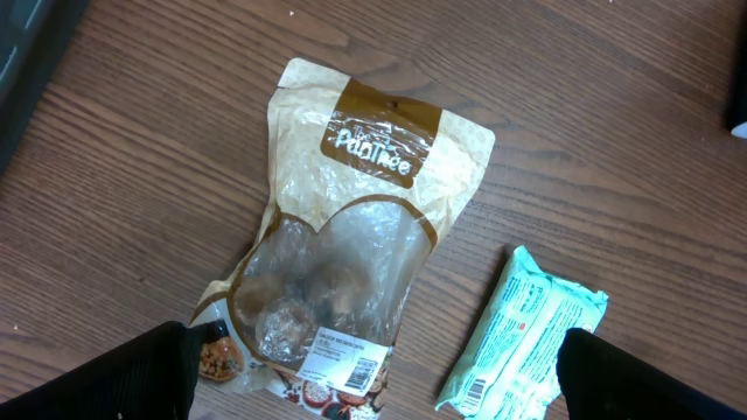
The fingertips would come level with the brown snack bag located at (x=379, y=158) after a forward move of 171 mm.
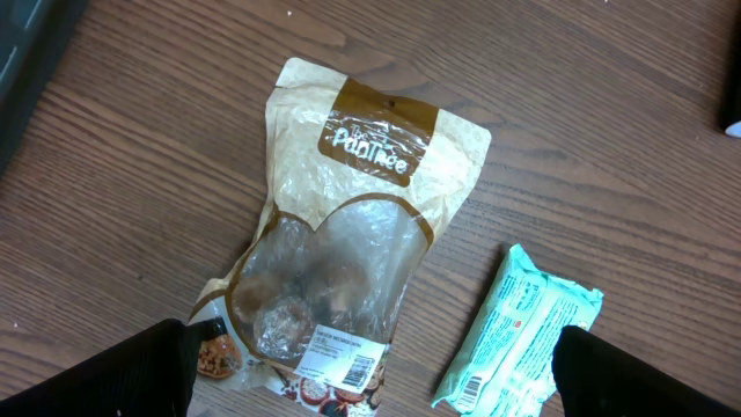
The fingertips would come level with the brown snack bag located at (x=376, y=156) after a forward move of 171 mm.
